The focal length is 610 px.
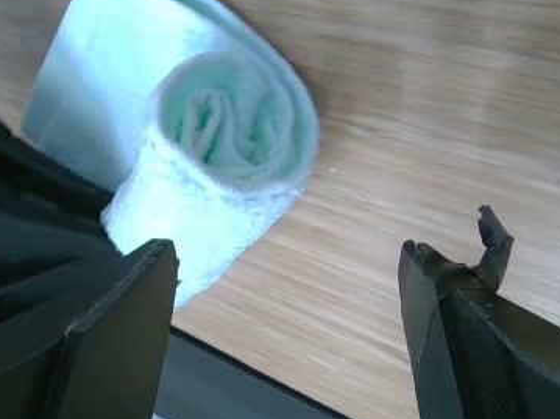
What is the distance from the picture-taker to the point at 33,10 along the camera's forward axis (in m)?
0.26

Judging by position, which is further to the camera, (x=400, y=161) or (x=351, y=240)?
(x=351, y=240)

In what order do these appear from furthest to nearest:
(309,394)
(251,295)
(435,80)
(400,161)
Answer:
(309,394), (251,295), (400,161), (435,80)

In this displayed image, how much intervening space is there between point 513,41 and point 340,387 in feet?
0.63

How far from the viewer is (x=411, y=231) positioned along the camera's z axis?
20.6 centimetres

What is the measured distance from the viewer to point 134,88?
21.4 centimetres

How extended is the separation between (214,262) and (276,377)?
0.14m

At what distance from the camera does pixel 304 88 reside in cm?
19.5

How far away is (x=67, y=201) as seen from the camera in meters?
0.23

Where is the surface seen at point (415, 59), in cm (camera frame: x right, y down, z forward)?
(3.8, -4.2, 16.8)

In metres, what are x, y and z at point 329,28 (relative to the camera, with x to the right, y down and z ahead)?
(0.015, -0.053, 0.178)

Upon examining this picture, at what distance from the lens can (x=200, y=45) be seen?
19.5 cm

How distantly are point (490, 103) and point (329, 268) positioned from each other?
103 millimetres

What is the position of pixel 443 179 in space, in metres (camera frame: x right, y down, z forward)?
(0.050, -0.009, 0.186)

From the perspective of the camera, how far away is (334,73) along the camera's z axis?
7.34 inches

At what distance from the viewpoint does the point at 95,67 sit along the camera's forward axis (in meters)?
0.21

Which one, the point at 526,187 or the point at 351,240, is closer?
the point at 526,187

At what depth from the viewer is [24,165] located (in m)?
0.23

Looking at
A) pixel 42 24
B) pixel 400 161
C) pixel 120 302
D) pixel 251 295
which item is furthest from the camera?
pixel 251 295

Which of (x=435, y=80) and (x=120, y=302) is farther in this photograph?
(x=435, y=80)

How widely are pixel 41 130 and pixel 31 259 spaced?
53 mm

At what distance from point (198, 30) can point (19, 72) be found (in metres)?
0.14

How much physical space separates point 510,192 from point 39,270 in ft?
0.54
